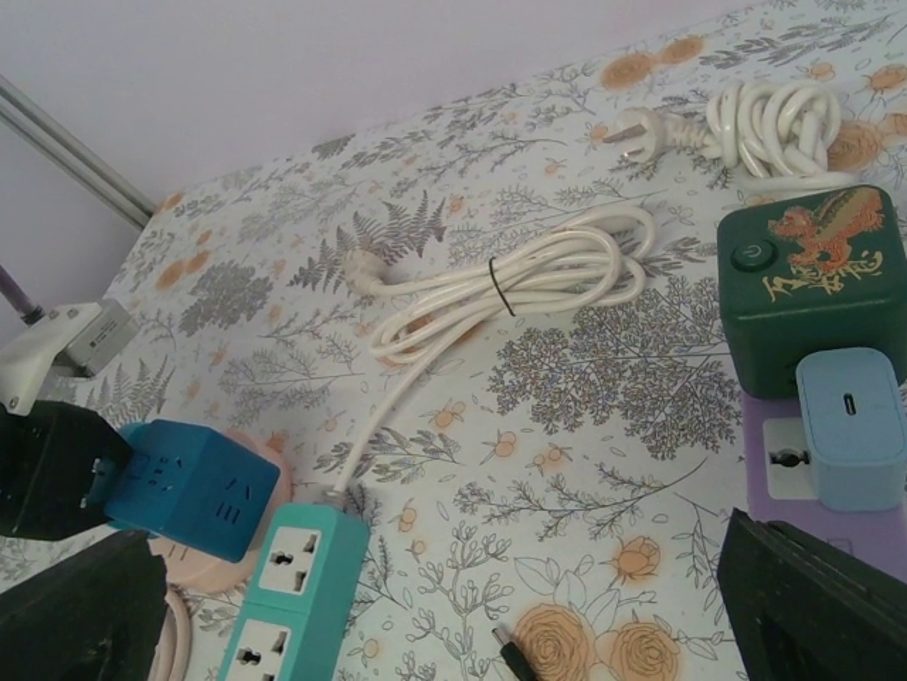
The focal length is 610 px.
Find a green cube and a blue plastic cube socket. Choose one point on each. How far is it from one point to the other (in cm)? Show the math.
Green cube: at (817, 290), depth ≈ 20.0 cm
Blue plastic cube socket: at (851, 397), depth ≈ 19.5 cm
Gap across the image ≈ 3.6 cm
Depth gap = 20.0 − 19.5 = 0.5 cm
Distance = √(gap across the image² + depth gap²) = √(3.6² + 0.5²) = 3.6 cm
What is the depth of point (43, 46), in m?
0.616
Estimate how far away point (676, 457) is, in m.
0.286
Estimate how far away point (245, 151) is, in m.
0.689
